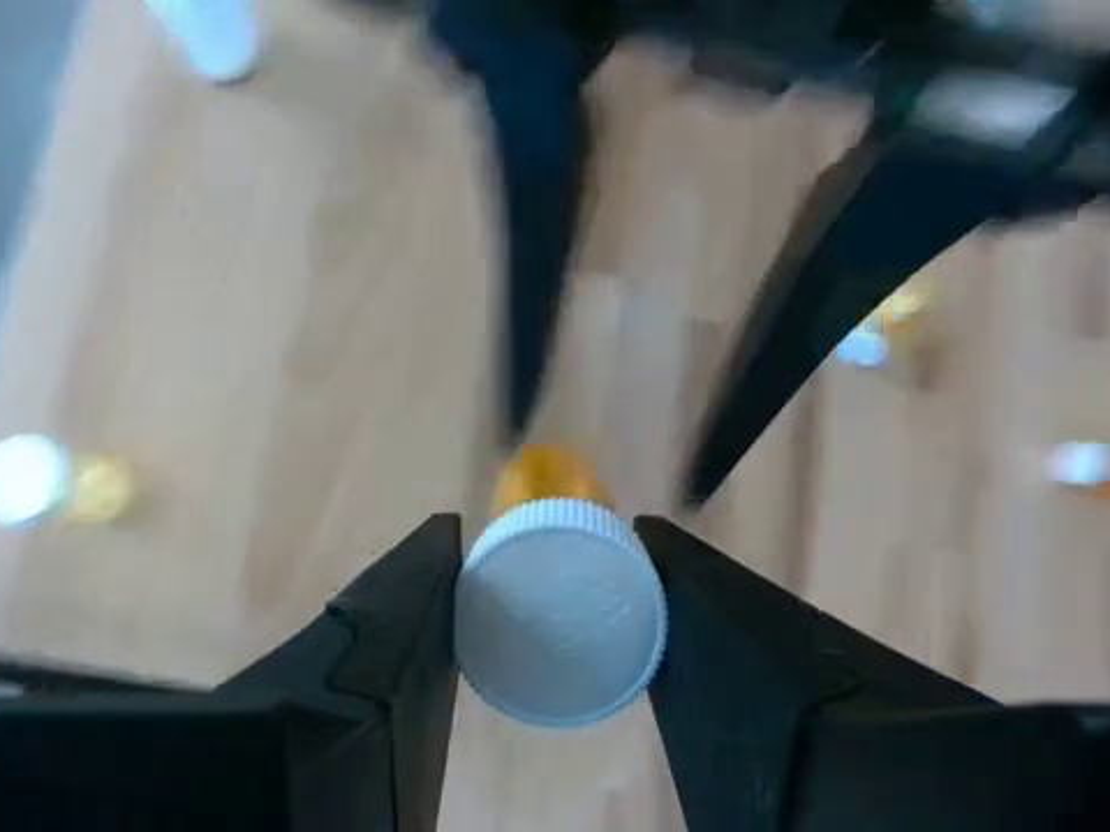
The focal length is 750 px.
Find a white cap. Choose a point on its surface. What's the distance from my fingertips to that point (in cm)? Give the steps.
Where the fingertips would meet: at (559, 553), depth ≈ 11.0 cm
White cap: at (560, 597), depth ≈ 8.7 cm
Ahead = object depth - fingertip depth = 8.7 - 11.0 = -2.3 cm
Right of the fingertips ≈ -0.2 cm
Down from the fingertips ≈ 0.1 cm
Distance = √(ahead² + right² + down²) = √((-2.3)² + (-0.2)² + 0.1²) = 2.3 cm
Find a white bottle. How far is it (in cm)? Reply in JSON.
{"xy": [211, 45], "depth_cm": 29.4}
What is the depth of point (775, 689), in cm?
6.5
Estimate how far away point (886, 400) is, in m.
0.449
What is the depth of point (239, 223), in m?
0.305
